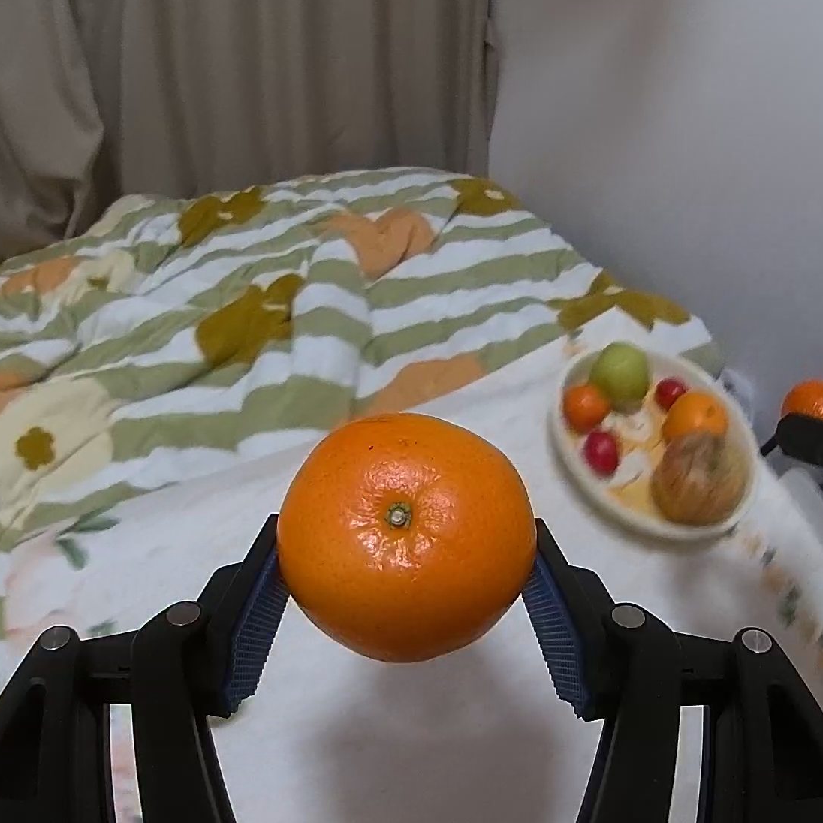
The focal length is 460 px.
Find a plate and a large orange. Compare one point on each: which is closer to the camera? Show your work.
Plate: at (642, 426), depth ≈ 37.3 cm
Large orange: at (404, 522), depth ≈ 8.4 cm
Compare the depths: 8.4 < 37.3
Answer: large orange
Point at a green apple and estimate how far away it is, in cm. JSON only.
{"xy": [621, 369], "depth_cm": 35.7}
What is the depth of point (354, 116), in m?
1.171
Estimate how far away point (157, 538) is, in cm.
28.9
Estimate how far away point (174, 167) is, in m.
1.052
